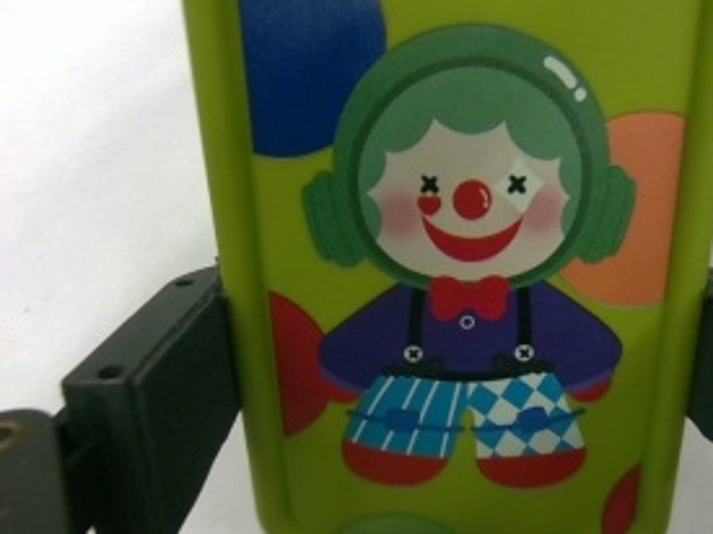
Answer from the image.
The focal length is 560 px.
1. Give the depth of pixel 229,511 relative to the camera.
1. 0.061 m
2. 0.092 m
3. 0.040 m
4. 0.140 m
4
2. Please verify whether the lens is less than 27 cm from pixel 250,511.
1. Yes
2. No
1
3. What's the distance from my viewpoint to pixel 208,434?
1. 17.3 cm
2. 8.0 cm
2
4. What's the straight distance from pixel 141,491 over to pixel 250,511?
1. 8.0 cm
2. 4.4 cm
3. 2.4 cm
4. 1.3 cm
1
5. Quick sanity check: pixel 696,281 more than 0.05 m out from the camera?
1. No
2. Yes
2
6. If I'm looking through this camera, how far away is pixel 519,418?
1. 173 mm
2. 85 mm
2
